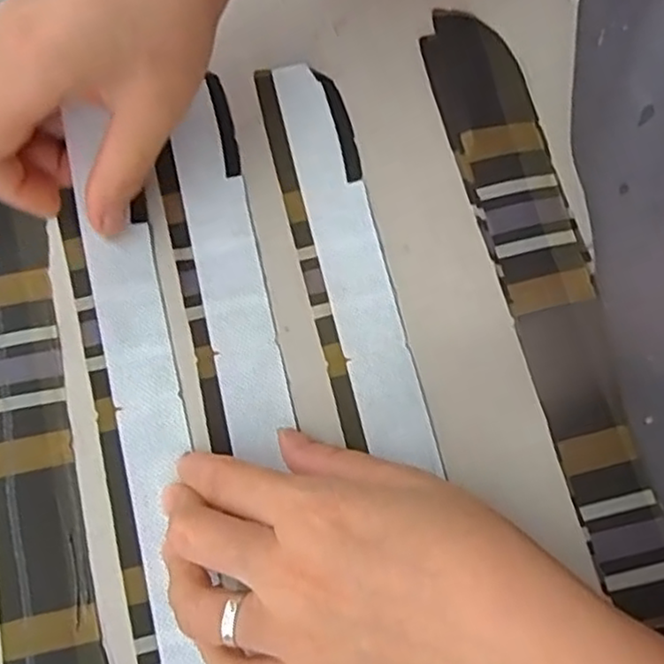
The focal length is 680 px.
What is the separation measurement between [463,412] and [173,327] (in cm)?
12.3

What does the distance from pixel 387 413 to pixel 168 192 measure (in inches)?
5.22

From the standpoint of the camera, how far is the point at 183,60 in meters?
0.24

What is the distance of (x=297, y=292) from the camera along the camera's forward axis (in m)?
0.28

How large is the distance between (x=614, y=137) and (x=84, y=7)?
0.17 meters

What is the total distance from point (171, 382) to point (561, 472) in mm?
158

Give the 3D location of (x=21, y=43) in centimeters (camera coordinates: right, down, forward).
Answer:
(-10.1, -9.3, 22.6)

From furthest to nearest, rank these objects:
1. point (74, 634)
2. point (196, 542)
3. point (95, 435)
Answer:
point (95, 435)
point (74, 634)
point (196, 542)

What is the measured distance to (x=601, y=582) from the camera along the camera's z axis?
0.822 ft

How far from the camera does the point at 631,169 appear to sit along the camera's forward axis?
0.22 metres

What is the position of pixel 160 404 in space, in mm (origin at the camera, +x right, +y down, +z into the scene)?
(-69, 29, 269)

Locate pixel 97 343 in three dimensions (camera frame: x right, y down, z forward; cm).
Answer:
(-9.5, 0.5, 27.5)

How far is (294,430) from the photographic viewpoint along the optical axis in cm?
26.3

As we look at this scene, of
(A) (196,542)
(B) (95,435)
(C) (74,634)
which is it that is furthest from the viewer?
(B) (95,435)

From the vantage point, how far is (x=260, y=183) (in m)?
0.30

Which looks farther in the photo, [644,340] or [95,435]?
[95,435]

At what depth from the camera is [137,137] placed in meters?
0.25

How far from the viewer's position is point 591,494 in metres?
0.26

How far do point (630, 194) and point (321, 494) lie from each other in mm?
135

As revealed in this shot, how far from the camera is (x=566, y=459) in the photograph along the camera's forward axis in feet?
0.87

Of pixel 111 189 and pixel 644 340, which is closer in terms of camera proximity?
pixel 644 340

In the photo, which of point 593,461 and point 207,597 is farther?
point 593,461

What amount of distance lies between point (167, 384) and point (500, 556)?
14.6 cm
